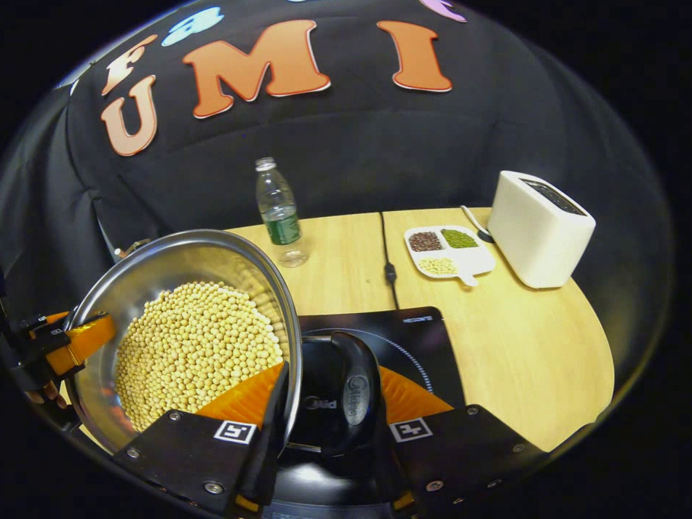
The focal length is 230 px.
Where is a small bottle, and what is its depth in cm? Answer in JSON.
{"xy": [274, 192], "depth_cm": 36.1}
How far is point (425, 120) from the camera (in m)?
0.44
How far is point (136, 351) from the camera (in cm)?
17.9
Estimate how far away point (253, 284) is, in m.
0.19
